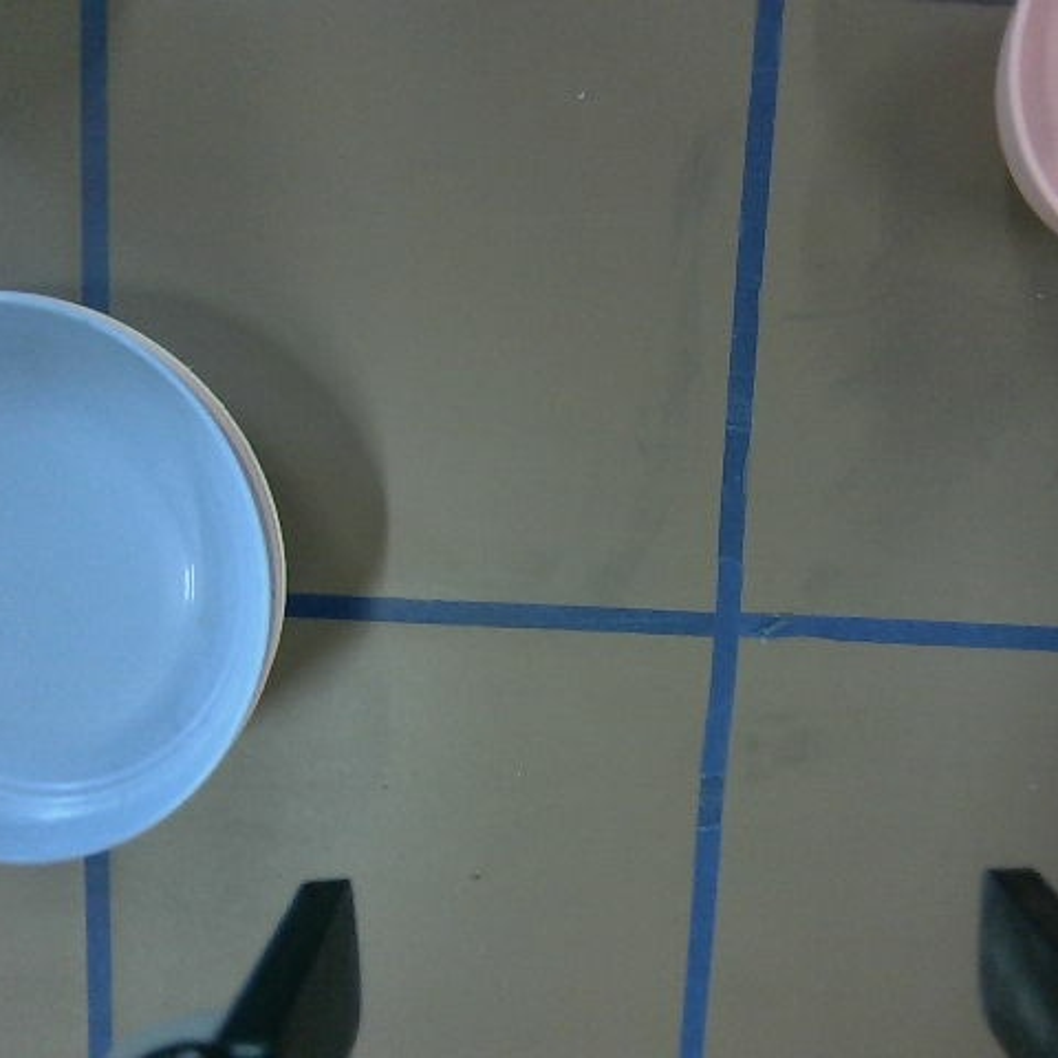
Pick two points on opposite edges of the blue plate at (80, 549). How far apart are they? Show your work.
Real size ≈ 19.8 cm
Edge pixels: (80, 307), (80, 854)
Size in pixels = 854 - 307 = 547 px
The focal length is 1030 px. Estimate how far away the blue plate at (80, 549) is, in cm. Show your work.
Depth = focal length * real size / size in pixels = 1030 * 19.8 / 547 = 37.3 cm
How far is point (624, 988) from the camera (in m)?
0.420
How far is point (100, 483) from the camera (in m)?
0.386
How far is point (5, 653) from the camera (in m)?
0.394
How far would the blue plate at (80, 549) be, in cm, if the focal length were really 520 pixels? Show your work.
Depth = focal length * real size / size in pixels = 520 * 19.8 / 547 = 18.8 cm
